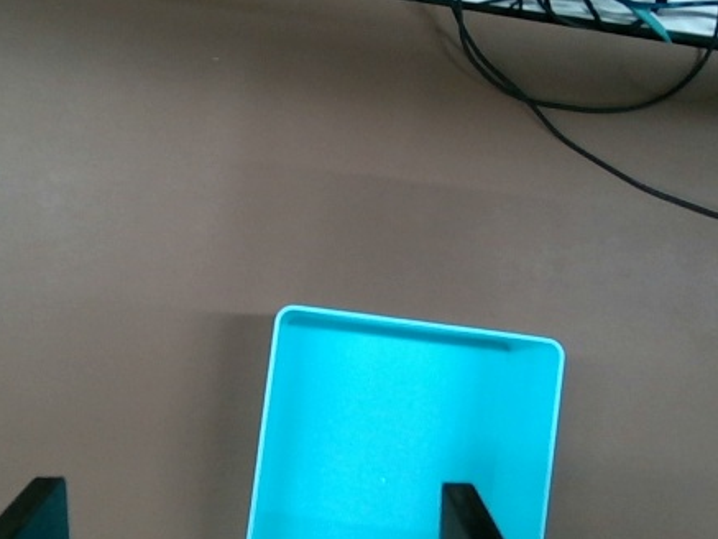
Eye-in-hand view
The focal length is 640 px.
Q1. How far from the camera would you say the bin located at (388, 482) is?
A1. 24.5 in

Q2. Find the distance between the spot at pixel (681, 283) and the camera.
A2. 26.3 in

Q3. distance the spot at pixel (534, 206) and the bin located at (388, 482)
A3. 12.1 in

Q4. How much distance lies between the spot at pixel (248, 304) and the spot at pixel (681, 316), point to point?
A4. 17.0 in

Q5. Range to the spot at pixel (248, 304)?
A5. 24.2 in

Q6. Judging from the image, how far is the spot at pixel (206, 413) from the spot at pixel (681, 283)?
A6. 19.3 in

